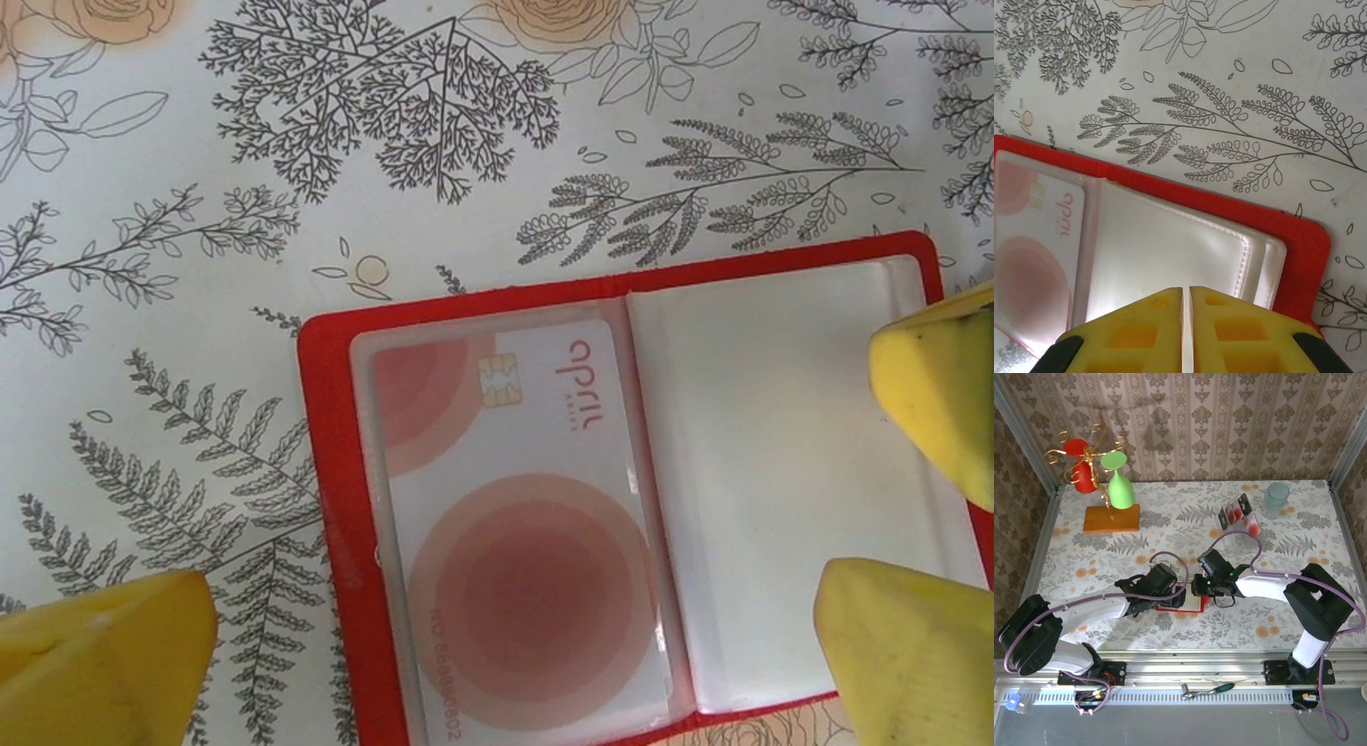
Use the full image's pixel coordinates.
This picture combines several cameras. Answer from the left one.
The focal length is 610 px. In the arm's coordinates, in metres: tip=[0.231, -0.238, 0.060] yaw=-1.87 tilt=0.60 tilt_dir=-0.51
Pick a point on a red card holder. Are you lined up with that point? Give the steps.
Red card holder: at (355, 525)
Going straight down, the gripper lands at: (486, 553)
Error right in the image ≈ -0.029 m
Error up in the image ≈ 0.007 m
Image right, in the arm's axes = (cos(yaw), sin(yaw)) = (cos(-1.87), sin(-1.87)) = (-0.295, -0.956)
Image up, in the arm's axes = (-sin(yaw), cos(yaw)) = (0.956, -0.295)
Move = error right * image right + error up * image up = -0.029 * (-0.295, -0.956) + 0.007 * (0.956, -0.295) = (0.015, 0.026) m
Target = tip + move = (0.231, -0.238) + (0.015, 0.026) = (0.246, -0.212) m
Length of the move = sqrt(0.015^2 + 0.026^2) = 0.030 m
Lined up (within 0.02 m)? 0.030 >= 0.02, so no
